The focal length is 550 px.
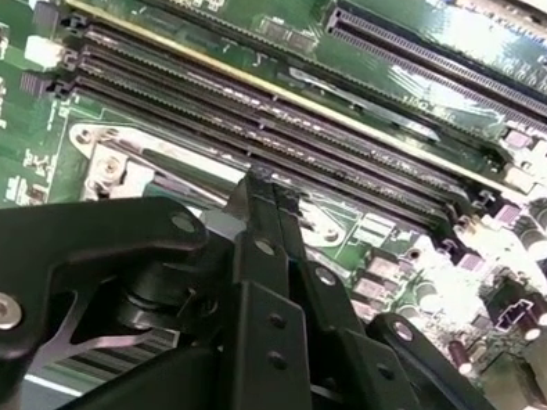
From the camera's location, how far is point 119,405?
68 mm

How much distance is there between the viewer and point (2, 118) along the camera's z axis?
0.181m

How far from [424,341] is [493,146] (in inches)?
3.39

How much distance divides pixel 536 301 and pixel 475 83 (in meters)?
0.091

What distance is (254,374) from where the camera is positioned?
7.5 cm

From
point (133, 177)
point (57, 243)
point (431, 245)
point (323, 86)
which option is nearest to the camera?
point (57, 243)

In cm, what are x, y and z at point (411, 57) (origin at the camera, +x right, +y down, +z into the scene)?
(3.9, -4.1, 16.3)

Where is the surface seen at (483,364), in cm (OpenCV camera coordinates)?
(8.8, 6.7, 23.4)

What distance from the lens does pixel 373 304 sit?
0.715 ft

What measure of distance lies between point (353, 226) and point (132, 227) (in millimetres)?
116

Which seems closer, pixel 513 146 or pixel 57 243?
pixel 57 243

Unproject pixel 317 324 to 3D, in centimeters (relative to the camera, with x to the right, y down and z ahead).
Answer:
(0.8, 2.3, 10.6)

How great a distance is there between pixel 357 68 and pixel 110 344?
11.5 cm

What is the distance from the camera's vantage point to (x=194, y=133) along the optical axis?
180 mm

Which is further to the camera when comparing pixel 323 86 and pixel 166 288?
pixel 323 86

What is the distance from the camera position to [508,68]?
0.174 meters

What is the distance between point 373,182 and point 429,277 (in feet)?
0.165

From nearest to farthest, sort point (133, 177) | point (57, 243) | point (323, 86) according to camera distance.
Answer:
point (57, 243) → point (323, 86) → point (133, 177)

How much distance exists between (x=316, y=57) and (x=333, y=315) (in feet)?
0.299

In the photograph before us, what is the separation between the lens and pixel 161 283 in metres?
0.104

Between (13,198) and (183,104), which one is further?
(13,198)

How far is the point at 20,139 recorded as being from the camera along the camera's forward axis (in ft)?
0.607

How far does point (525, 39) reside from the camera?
0.558 ft
